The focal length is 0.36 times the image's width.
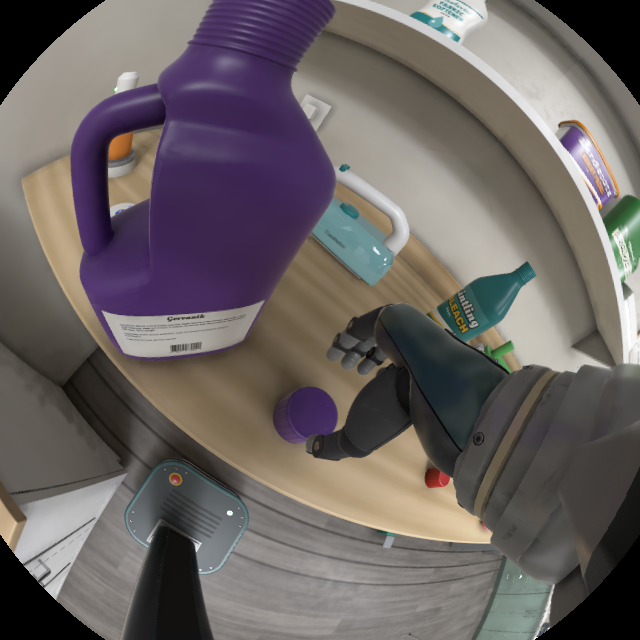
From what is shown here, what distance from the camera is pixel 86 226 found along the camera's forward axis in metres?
0.08

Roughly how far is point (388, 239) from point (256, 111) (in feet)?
1.24

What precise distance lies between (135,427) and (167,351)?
3.163 ft

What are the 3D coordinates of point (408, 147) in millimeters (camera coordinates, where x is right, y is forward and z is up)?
(213, 422, 415)

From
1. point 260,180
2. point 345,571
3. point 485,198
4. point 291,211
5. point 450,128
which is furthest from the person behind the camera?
point 345,571

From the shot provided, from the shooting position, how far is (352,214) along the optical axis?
390 millimetres

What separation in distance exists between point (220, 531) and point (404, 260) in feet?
3.53

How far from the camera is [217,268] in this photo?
11.8cm

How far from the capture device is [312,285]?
0.36 meters

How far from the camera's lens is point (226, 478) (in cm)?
81.3

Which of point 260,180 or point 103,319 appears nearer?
point 260,180

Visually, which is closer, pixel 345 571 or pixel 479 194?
pixel 479 194

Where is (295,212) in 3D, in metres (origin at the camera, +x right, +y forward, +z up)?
(-0.012, 0.107, 0.054)

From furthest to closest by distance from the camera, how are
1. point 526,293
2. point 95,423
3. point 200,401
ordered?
1. point 95,423
2. point 526,293
3. point 200,401

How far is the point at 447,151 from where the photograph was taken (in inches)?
15.26

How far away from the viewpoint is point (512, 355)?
618 millimetres

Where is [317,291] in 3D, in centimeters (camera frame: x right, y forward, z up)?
(-0.4, 36.0, 4.4)

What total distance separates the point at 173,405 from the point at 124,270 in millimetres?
141

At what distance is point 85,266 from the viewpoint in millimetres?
91

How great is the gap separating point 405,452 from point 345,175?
45.8cm

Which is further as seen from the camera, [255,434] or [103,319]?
[255,434]

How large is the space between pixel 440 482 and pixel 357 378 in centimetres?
21.2

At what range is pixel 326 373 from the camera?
0.29 m
